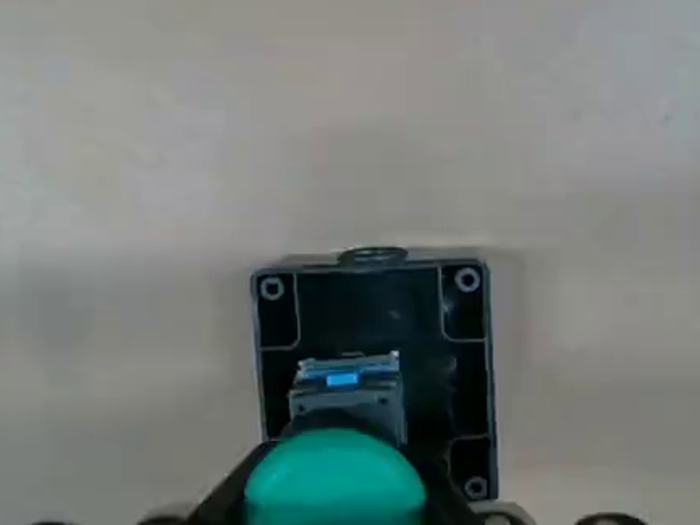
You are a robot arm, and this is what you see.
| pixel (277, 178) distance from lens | 21.6 cm |
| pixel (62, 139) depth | 22.5 cm |
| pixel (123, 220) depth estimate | 22.6 cm |
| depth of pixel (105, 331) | 23.2 cm |
